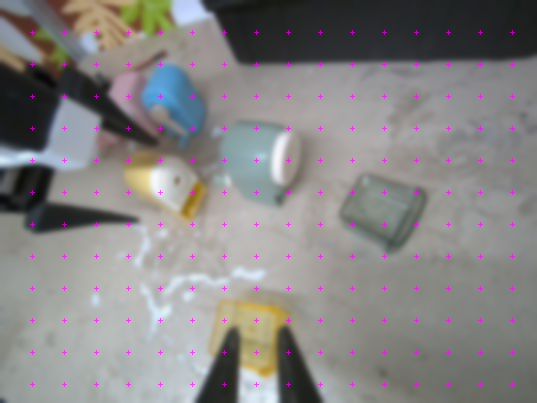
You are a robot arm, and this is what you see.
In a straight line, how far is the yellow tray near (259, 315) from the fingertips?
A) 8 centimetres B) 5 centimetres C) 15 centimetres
C

